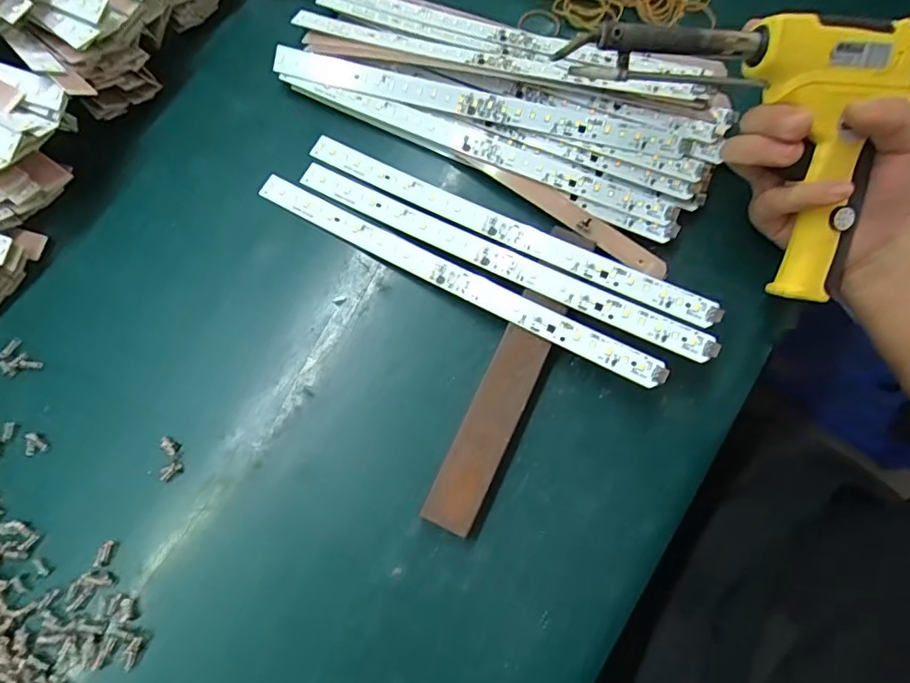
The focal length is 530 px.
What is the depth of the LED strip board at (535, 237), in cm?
34.2
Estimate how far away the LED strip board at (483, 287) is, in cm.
33.4
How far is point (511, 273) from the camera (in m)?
0.333
